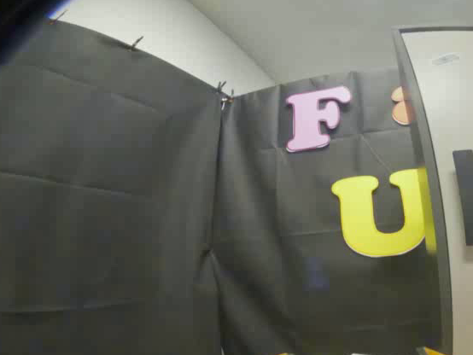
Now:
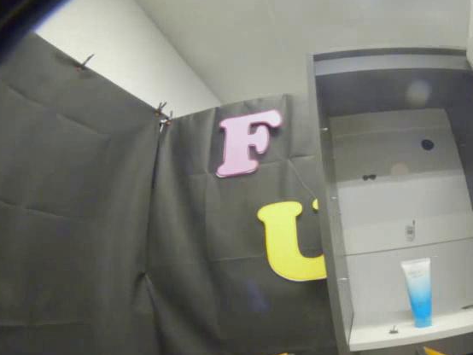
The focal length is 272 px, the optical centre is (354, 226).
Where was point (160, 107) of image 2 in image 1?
[220, 85]
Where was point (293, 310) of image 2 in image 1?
[365, 287]
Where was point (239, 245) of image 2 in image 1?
[313, 220]
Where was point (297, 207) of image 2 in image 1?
[373, 182]
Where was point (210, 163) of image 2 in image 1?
[279, 138]
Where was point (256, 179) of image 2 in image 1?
[329, 154]
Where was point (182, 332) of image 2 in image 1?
[246, 309]
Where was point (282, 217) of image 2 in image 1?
[357, 192]
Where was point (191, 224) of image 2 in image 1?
[261, 200]
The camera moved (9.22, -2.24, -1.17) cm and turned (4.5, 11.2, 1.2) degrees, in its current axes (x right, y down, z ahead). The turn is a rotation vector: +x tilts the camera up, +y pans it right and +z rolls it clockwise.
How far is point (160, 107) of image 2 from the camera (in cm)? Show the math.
Match in image 1: (220, 85)
Lens distortion: too large to triangulate
Depth ≈ 111.8 cm
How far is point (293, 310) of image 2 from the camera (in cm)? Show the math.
Match in image 1: (365, 287)
Lens distortion: too large to triangulate
Depth ≈ 93.1 cm
